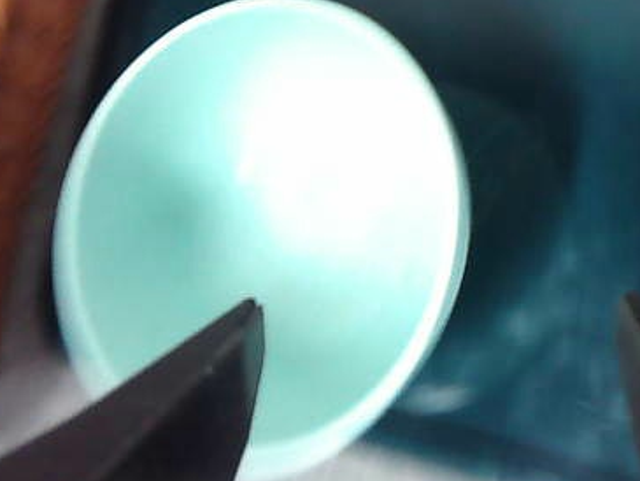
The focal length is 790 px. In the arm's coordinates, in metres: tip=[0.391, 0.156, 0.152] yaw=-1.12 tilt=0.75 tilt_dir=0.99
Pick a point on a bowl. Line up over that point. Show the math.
Bowl: pixel (267, 223)
Spot straight below the gripper: (608, 333)
Error right in the picture: about -0.110 m
Error up in the picture: about 0.034 m
Picture right, in the arm's axes = (cos(yaw), sin(yaw)) = (cos(-1.12), sin(-1.12)) = (0.436, -0.900)
Picture up, in the arm's axes = (-sin(yaw), cos(yaw)) = (0.900, 0.436)
Move = error right * picture right + error up * picture up = -0.110 * (0.436, -0.900) + 0.034 * (0.900, 0.436) = (-0.017, 0.114) m
Goal = tip + move = (0.391, 0.156) + (-0.017, 0.114) = (0.374, 0.270) m
Distance to move = sqrt((-0.017)^2 + 0.114^2) = 0.115 m
Lined up before the move (within 0.02 m)? 0.115 >= 0.02, so no
